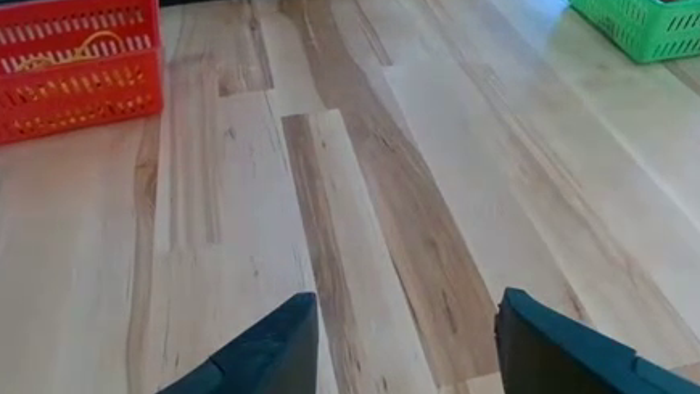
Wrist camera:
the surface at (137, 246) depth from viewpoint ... 306 mm
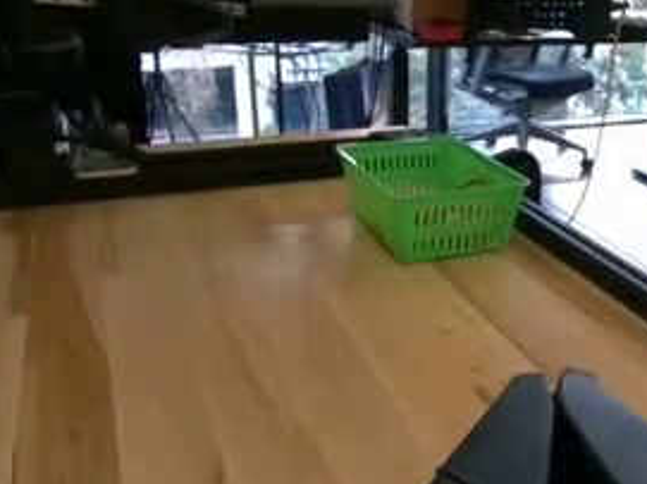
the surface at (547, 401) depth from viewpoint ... 88 mm
